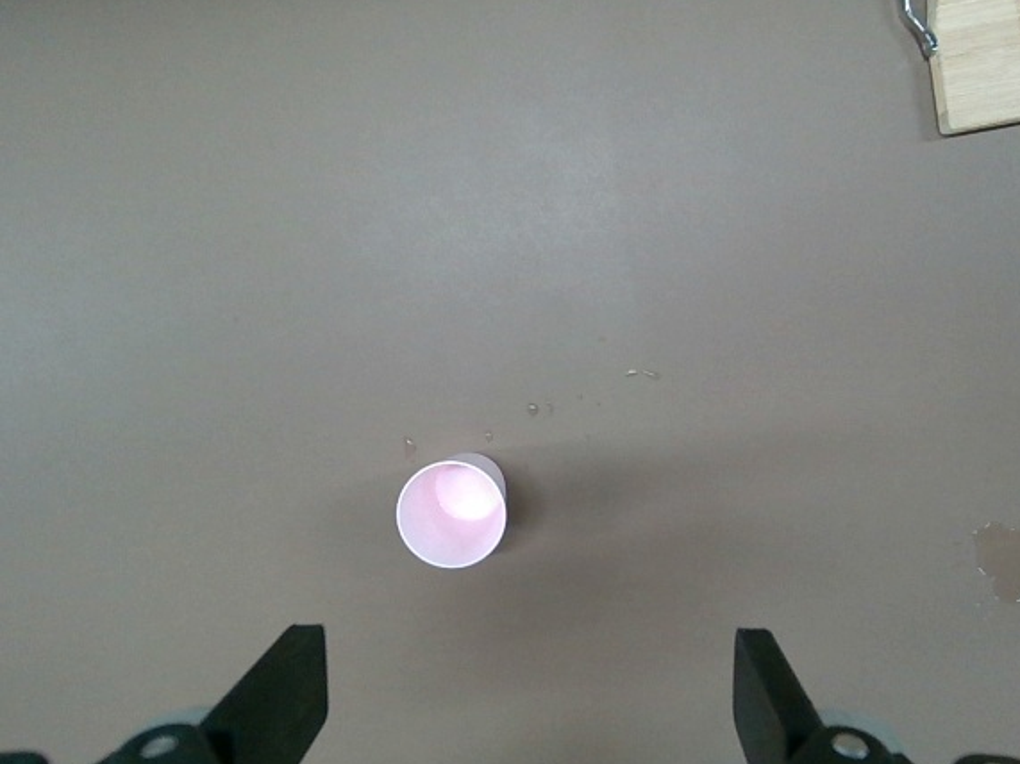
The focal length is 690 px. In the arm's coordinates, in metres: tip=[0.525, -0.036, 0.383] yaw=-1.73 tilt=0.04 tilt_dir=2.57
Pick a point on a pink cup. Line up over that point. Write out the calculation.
Pink cup: pixel (451, 507)
Spot straight below the gripper: (573, 397)
Gap right in the image ≈ -0.099 m
Gap up in the image ≈ -0.087 m
Image right, in the arm's axes = (cos(yaw), sin(yaw)) = (cos(-1.73), sin(-1.73)) = (-0.159, -0.987)
Image up, in the arm's axes = (-sin(yaw), cos(yaw)) = (0.987, -0.159)
Move = gap right × image right + gap up × image up = -0.099 × (-0.159, -0.987) + (-0.087) × (0.987, -0.159) = (-0.070, 0.112) m
New position = tip + move = (0.525, -0.036) + (-0.070, 0.112) = (0.455, 0.076) m
Distance to move = √((-0.070)² + 0.112²) = 0.132 m
Already lined up (within 0.02 m)? 0.132 ≥ 0.02, so no
